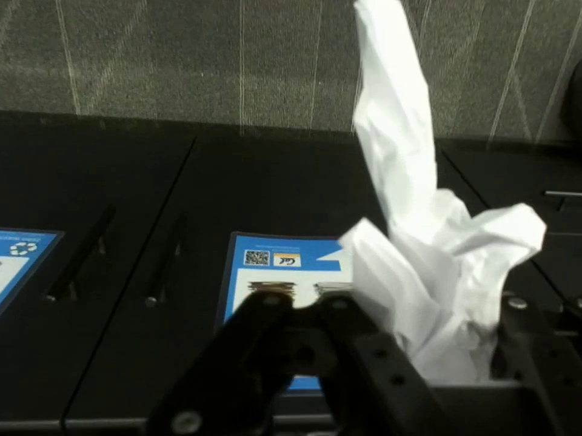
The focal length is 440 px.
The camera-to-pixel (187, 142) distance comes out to 0.788 metres.
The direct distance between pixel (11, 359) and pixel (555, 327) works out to 0.389 metres.
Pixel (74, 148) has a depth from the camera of 0.736 metres.
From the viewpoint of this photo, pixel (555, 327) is 0.117 metres away.
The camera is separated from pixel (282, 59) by 0.850 metres.
